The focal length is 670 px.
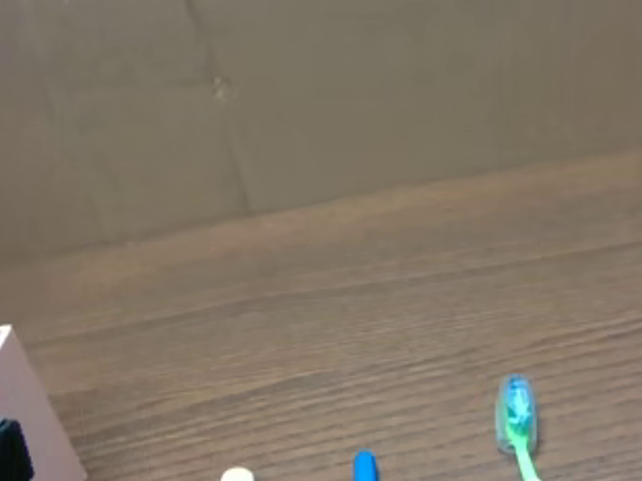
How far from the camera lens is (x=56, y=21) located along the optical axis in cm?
56.6

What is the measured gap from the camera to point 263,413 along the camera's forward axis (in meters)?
0.393

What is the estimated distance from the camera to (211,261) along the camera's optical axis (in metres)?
0.583

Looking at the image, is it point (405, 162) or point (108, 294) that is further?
point (405, 162)

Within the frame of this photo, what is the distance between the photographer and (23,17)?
1.851ft

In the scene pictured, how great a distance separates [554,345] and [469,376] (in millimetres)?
54

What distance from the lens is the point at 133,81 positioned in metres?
0.589

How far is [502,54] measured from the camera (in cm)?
57.6

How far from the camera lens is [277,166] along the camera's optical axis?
626 mm

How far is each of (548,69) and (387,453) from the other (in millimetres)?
389

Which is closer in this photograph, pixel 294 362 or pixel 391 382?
pixel 391 382

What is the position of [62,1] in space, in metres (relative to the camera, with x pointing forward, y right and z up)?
(0.558, -0.216, 0.201)

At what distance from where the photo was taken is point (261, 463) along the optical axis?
1.176 feet

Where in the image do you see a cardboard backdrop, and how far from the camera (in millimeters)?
[343,13], 562 millimeters

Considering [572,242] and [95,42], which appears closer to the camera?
[572,242]

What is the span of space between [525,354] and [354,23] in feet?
1.049

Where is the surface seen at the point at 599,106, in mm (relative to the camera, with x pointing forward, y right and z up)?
(596, 253, 122)

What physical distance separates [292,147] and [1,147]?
0.267 metres
